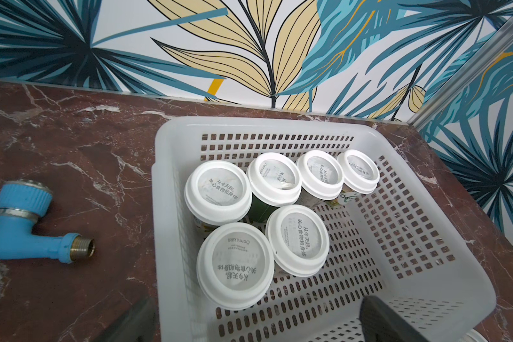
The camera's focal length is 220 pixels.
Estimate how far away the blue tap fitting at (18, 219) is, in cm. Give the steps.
Real size ≈ 7.2 cm
Edge pixels: (15, 180), (22, 258)
Size in pixels = √((22 − 15)² + (258 − 180)²) = 78 px
Depth = focal length × real size ÷ size in pixels = 220 × 7.2 ÷ 78 = 20.3 cm
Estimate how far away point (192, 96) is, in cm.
44.7
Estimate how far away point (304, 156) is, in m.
0.298
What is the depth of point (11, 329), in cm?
18.5
